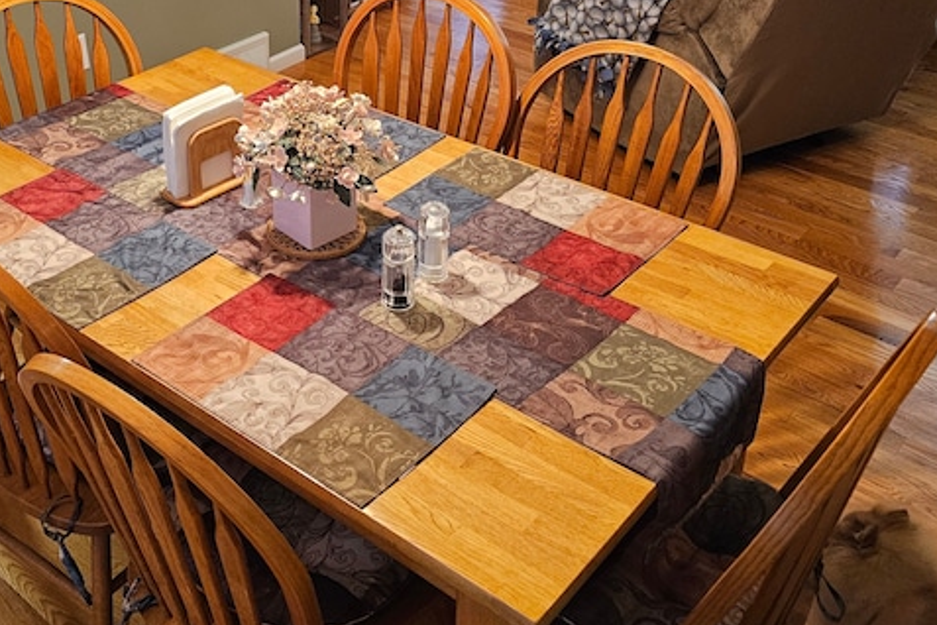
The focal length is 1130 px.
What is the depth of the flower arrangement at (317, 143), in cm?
179.4
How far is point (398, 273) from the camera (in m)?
1.713
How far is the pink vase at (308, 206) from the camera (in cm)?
186.1
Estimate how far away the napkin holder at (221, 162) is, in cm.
201.6
